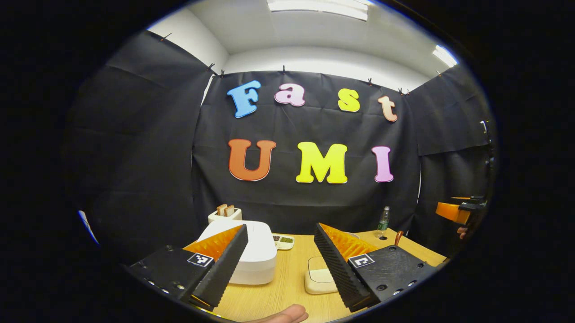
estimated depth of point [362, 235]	75 cm
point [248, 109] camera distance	92 cm
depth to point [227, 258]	7 cm
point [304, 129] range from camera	93 cm
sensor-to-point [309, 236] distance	83 cm
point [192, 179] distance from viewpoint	82 cm
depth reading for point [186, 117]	76 cm
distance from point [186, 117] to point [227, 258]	104 cm
